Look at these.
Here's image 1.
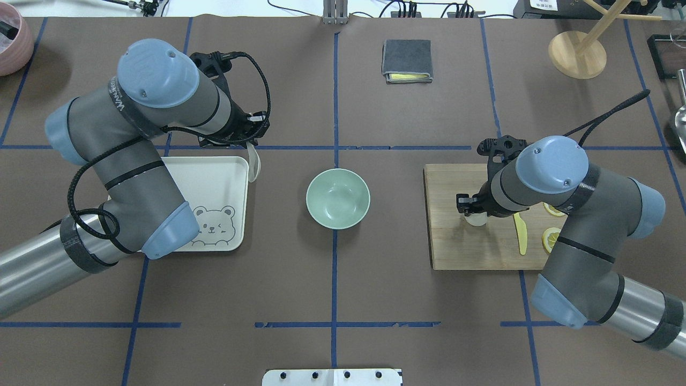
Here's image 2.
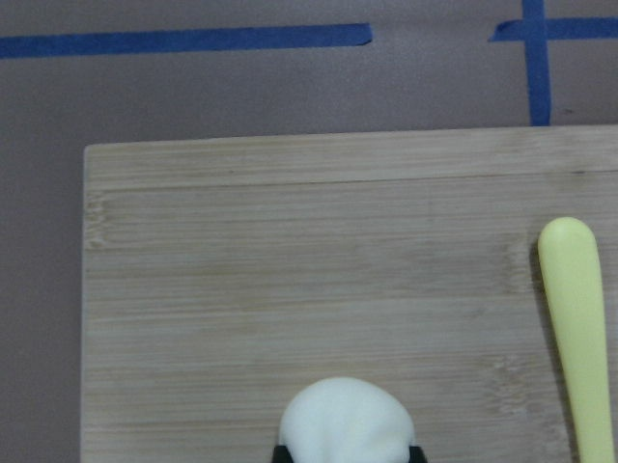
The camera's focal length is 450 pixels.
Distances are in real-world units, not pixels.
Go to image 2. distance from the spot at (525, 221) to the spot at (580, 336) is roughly 1.8 inches
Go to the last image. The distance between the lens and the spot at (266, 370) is 6.5 inches.
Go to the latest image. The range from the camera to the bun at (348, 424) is 5.8 inches.
